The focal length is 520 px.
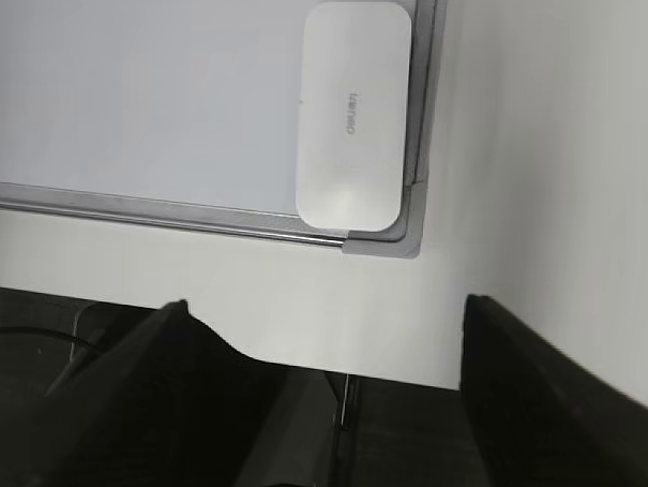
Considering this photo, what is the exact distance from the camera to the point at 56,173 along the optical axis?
1.199 ft

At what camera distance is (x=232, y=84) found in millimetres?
345

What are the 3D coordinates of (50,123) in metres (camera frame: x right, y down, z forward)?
(-0.188, -0.083, 0.365)

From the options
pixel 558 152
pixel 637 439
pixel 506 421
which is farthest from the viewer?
pixel 558 152

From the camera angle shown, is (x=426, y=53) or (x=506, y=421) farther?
(x=426, y=53)

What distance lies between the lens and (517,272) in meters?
0.331

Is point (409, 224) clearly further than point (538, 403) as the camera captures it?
Yes

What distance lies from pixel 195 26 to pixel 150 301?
0.618 feet

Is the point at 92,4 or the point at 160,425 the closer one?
the point at 160,425

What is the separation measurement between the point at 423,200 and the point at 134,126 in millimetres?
199

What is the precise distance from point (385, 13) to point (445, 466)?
72.0 cm

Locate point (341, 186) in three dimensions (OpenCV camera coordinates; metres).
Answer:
(0.010, -0.034, 0.310)

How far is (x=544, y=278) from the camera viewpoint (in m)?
0.329

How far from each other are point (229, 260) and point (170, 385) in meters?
0.255

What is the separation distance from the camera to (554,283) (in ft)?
1.076

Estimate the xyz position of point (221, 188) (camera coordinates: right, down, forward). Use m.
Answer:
(-0.068, -0.037, 0.348)

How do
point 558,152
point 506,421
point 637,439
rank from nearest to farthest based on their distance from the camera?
point 637,439 < point 506,421 < point 558,152

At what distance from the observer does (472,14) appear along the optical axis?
326 mm

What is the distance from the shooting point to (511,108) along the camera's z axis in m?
0.326

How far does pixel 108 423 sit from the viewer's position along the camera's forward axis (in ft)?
0.252

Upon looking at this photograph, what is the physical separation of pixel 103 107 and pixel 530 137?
28.2cm

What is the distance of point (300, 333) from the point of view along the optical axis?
1.159ft

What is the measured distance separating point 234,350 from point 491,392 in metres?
0.278
